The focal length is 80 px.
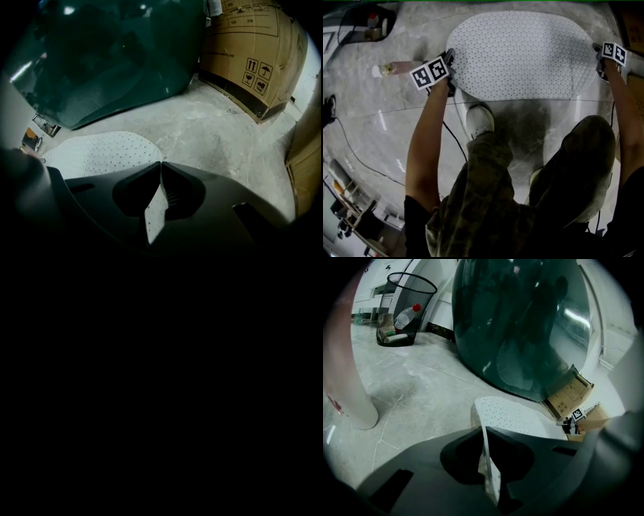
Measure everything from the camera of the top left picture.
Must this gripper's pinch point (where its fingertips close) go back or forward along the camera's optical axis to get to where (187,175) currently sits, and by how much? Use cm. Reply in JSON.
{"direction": "back", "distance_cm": 4.0}

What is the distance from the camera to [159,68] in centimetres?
21.1

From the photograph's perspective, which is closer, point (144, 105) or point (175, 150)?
point (175, 150)

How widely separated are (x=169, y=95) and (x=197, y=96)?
11.8 cm

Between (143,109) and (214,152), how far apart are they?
26.6 cm

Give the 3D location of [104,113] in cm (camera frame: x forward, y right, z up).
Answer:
(27.8, -23.7, 5.1)

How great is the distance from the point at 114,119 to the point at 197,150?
30.3cm

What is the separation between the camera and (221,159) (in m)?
0.131

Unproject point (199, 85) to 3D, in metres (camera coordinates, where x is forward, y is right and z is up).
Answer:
(0.382, 0.221, 0.224)

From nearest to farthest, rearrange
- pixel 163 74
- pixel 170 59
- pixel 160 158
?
pixel 160 158 → pixel 170 59 → pixel 163 74

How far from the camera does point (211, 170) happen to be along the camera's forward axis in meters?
0.121

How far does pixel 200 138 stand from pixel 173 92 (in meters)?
0.220

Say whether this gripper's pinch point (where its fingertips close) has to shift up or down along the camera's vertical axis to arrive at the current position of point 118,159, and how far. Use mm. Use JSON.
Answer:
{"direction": "down", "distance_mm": 26}

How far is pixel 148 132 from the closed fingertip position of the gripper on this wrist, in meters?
0.115

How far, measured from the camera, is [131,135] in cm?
19.4

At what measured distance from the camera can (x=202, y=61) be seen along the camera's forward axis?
35.9 cm

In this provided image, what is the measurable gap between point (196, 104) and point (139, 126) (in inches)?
8.52

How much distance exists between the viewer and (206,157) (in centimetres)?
14.2

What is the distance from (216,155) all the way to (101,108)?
1.320 ft

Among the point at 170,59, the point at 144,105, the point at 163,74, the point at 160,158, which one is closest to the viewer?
the point at 160,158

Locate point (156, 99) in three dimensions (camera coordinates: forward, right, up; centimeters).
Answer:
(30.6, -1.9, 10.6)

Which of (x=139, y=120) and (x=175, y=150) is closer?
(x=175, y=150)

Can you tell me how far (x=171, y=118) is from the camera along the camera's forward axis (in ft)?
0.768

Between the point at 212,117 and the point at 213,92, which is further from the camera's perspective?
the point at 213,92

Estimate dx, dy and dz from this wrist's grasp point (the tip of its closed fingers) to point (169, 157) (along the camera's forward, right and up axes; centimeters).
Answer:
(5.0, 2.5, -1.6)

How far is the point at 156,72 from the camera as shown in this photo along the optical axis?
21.8 centimetres

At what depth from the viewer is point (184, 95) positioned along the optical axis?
1.047 ft
